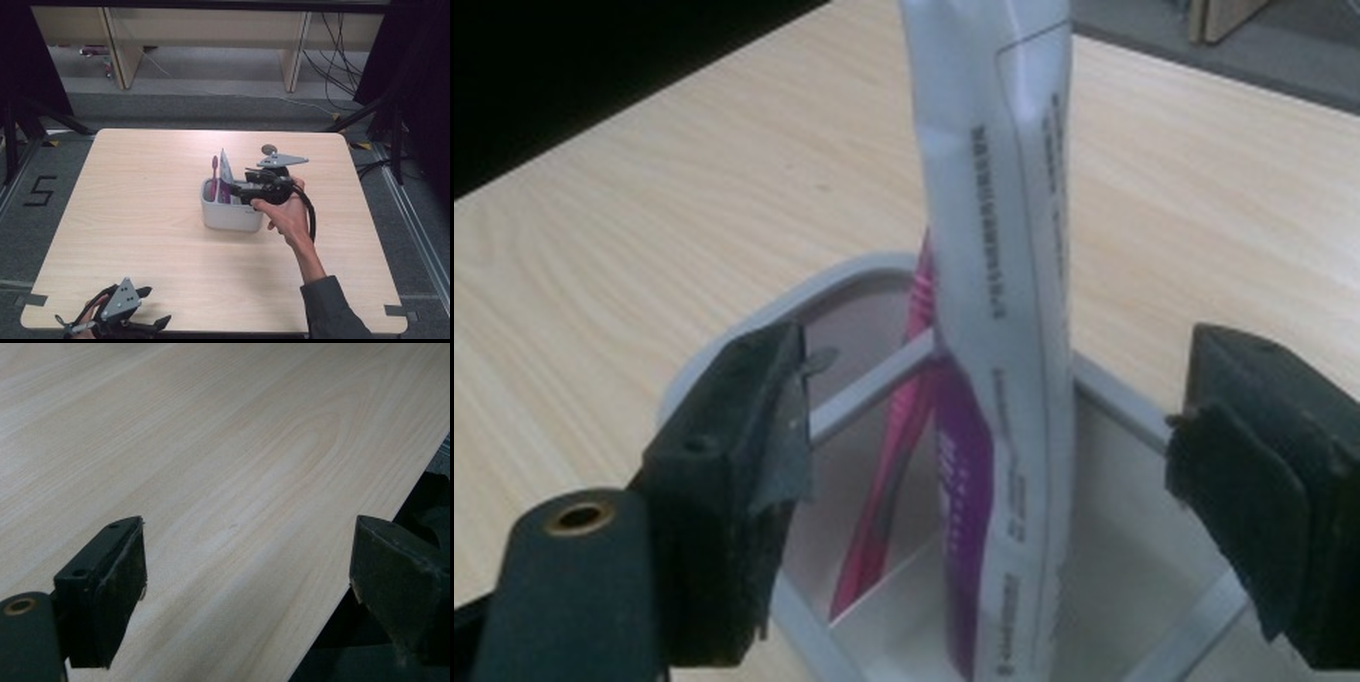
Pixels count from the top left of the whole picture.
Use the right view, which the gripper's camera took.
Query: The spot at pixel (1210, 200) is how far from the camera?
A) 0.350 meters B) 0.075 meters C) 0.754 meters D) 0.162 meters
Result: A
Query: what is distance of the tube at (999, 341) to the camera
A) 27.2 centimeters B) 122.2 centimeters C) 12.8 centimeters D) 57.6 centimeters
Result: C
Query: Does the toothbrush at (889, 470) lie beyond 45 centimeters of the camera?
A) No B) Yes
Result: A
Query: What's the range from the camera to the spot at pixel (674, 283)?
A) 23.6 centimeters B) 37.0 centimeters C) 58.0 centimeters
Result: B
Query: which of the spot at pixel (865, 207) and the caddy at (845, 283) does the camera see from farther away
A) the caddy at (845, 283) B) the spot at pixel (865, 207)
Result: B
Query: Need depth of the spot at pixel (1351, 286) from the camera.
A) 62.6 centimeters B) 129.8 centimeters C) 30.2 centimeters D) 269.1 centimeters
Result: C
